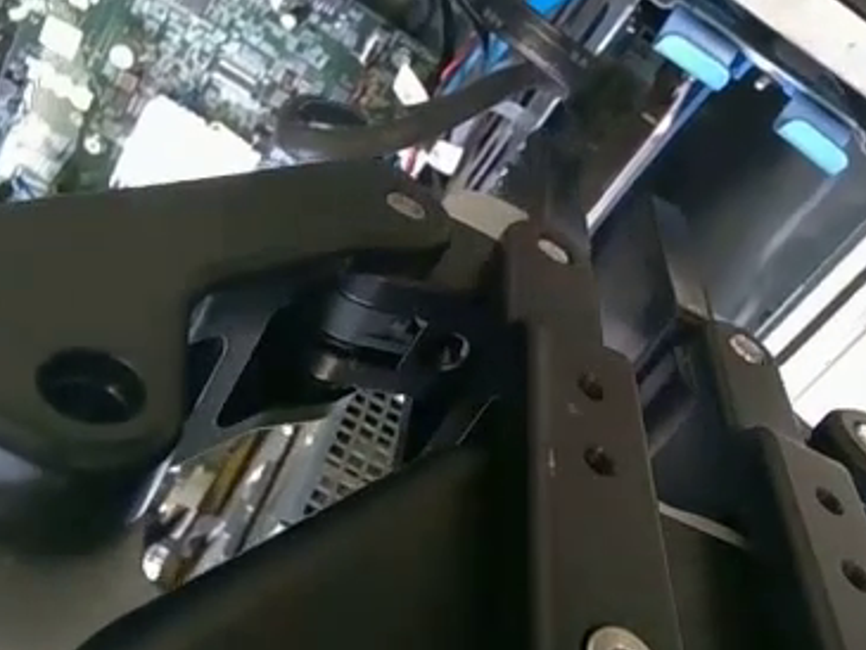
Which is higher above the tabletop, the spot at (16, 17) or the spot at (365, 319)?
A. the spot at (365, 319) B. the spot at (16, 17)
A.
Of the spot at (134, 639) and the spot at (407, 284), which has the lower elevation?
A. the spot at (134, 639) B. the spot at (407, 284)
B.
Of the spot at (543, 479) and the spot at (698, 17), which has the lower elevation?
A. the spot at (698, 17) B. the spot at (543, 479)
A.
